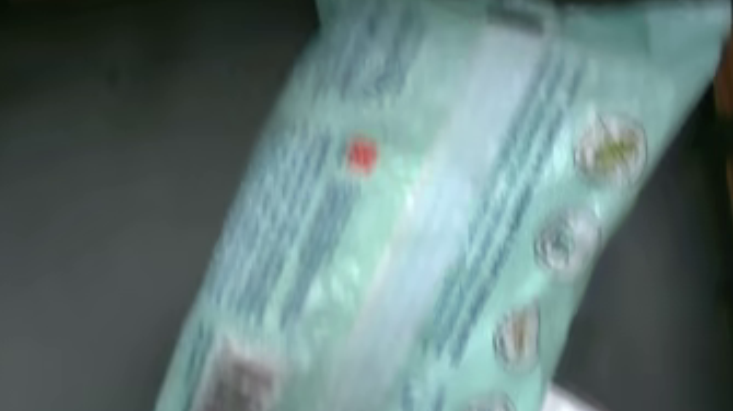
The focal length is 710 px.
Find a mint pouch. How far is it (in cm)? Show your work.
Position in the image: (484, 106)
Opposite edges: (251, 168), (582, 289)
Span in pixels = √((582 - 251)² + (289 - 168)²) = 352 px
True span ≈ 7.0 cm
Distance from the camera = focal length × true span / span in pixels = 710 × 7.0 / 352 = 14.1 cm
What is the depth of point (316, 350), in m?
0.14
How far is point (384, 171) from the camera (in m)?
0.14
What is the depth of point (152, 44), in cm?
15.2
